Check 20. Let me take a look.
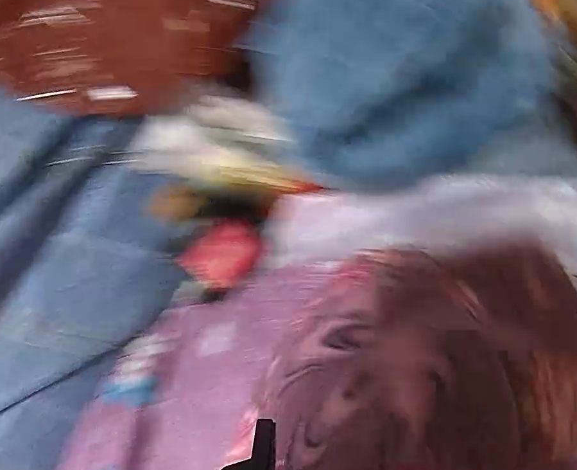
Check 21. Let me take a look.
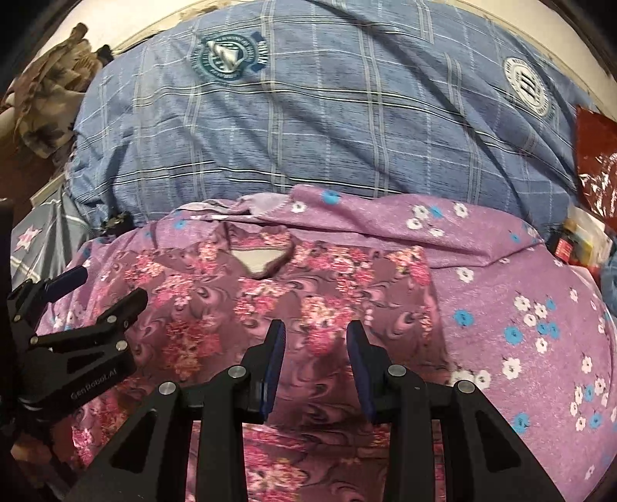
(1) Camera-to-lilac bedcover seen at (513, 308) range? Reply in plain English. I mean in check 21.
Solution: The depth is 19.3 centimetres.
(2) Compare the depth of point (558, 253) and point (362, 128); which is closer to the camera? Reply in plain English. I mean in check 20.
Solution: I'd say point (558, 253).
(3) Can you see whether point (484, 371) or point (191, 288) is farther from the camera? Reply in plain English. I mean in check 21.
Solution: Point (191, 288) is the farther one.
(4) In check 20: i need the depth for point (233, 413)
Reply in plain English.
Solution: 20.2 centimetres from the camera.
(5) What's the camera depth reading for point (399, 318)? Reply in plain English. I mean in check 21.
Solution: It's roughly 17.9 centimetres from the lens.
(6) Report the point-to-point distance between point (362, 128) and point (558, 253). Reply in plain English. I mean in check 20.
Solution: It's about 10.6 centimetres.
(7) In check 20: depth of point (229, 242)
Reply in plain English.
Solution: 28.7 centimetres.
